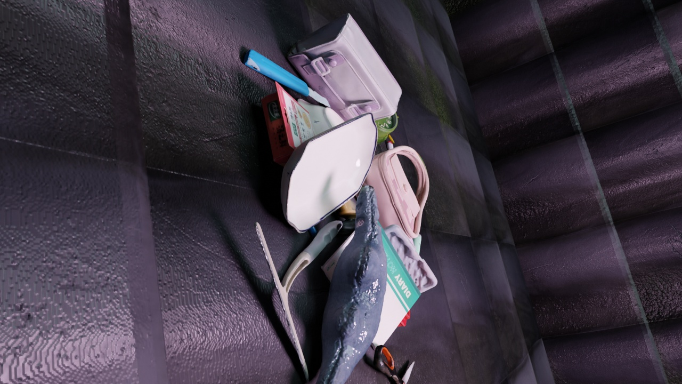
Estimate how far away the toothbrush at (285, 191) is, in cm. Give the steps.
Opposite edges: (303, 142), (313, 235)
Actual size across the line of sight ≈ 15.3 cm
Size in the image = √((313 - 303)² + (235 - 142)²) = 94 px
Focal length ≈ 490 px
Distance = focal length × actual size / size in the image = 490 × 15.3 / 94 = 79.8 cm
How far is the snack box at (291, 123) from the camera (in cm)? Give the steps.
Opposite edges: (275, 81), (290, 155)
Actual size across the line of sight ≈ 12.2 cm
Size in the image = √((290 - 275)² + (155 - 81)²) = 76 px
Distance = focal length × actual size / size in the image = 490 × 12.2 / 76 = 78.7 cm
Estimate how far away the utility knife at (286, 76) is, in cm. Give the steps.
Opposite edges: (245, 55), (330, 106)
Actual size across the line of sight ≈ 17.6 cm
Size in the image = √((330 - 245)² + (106 - 55)²) = 99 px
Distance = focal length × actual size / size in the image = 490 × 17.6 / 99 = 87.1 cm
